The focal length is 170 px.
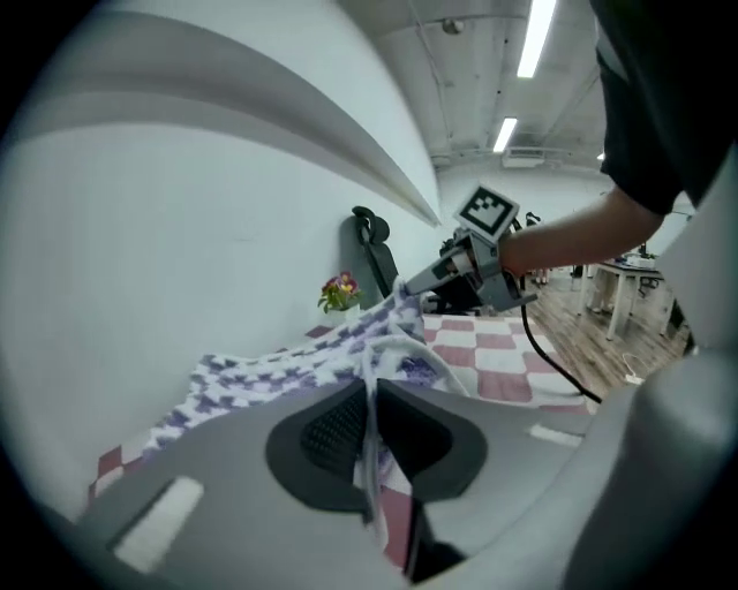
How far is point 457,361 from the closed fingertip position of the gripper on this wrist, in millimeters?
248

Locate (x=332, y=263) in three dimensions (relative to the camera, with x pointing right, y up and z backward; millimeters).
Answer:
(-137, 118, -661)

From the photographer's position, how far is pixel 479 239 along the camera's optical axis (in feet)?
0.617

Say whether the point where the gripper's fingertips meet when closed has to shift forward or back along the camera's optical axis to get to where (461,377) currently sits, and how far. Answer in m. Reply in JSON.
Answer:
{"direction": "forward", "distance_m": 0.137}

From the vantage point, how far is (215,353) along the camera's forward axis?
29.2 centimetres

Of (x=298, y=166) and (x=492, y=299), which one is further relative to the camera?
(x=298, y=166)

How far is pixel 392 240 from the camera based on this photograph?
4.137 ft

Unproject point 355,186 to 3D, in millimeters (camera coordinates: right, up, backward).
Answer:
(-63, 557, -812)

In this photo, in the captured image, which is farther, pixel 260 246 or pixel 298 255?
pixel 298 255

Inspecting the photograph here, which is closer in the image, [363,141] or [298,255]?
[298,255]

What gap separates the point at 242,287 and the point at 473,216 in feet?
1.544

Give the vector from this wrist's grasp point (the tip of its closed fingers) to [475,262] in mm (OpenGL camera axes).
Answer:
(132, 94, -93)

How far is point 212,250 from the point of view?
297 mm

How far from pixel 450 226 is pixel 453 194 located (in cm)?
88.6

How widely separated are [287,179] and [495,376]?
28.08 inches

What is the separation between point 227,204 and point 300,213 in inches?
9.19

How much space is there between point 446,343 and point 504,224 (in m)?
0.266

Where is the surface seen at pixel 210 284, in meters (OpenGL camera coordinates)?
(-0.334, 0.020, -0.295)

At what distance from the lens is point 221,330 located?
0.312 metres

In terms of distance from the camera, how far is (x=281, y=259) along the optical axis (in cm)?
46.3

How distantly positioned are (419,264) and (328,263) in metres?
1.605

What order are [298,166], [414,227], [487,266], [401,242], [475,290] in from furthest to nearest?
1. [414,227]
2. [401,242]
3. [298,166]
4. [475,290]
5. [487,266]

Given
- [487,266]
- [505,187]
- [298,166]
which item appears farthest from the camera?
[505,187]

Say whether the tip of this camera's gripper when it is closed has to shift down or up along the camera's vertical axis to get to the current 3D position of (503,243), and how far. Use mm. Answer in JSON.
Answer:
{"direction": "up", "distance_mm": 115}

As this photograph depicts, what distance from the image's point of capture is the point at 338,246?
27.35 inches

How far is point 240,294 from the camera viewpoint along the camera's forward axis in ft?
1.165

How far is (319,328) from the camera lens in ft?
1.733
